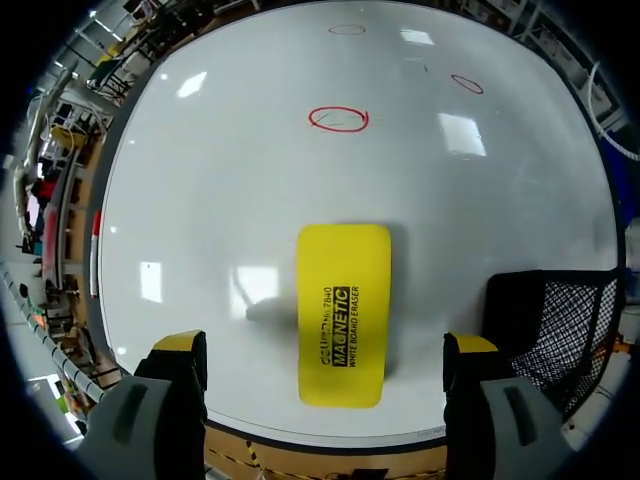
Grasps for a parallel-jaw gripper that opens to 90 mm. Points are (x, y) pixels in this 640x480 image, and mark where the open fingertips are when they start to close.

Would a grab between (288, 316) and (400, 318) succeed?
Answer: Yes

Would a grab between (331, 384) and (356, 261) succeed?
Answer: No

